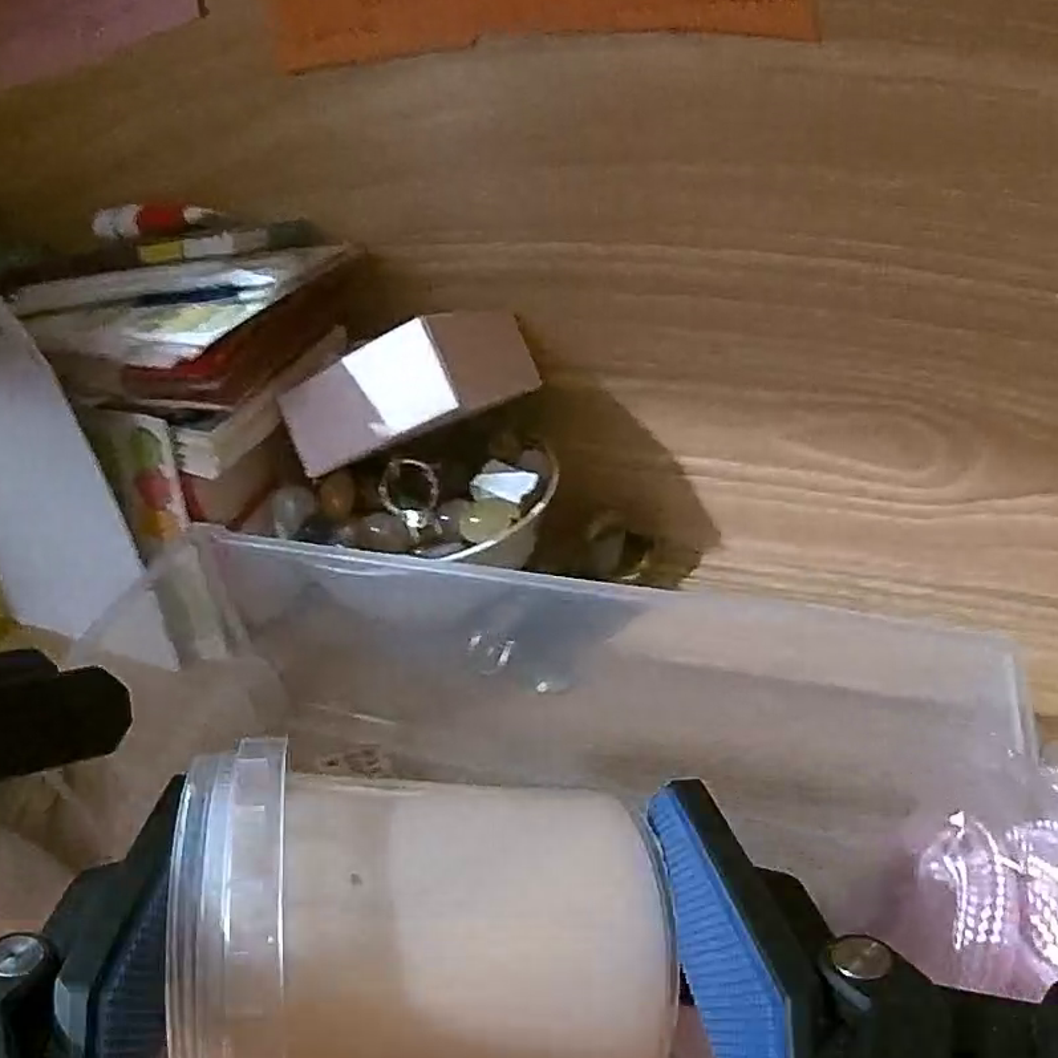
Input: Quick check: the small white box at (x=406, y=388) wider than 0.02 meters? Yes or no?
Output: Yes.
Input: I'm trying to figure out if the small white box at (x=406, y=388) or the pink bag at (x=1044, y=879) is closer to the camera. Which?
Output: The pink bag.
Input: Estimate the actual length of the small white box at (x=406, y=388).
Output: 0.096 meters.
